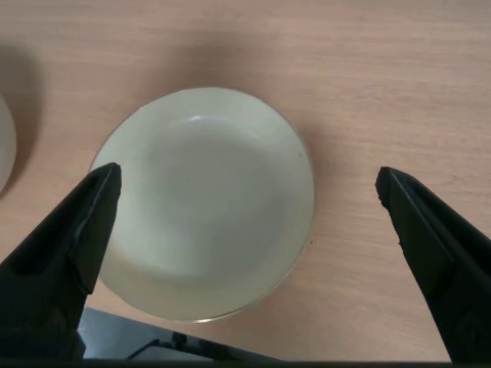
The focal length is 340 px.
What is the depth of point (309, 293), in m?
0.186
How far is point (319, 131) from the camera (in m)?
0.222
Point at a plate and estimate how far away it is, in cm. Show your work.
Position in the image: (208, 226)
Opposite edges: (195, 89), (214, 319)
Apparent size = sqrt((214 - 195)^2 + (319 - 89)^2) = 231 px
Actual size ≈ 14.2 cm
Depth = focal length * actual size / apparent size = 340 * 14.2 / 231 = 20.9 cm
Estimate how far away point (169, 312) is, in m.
0.183
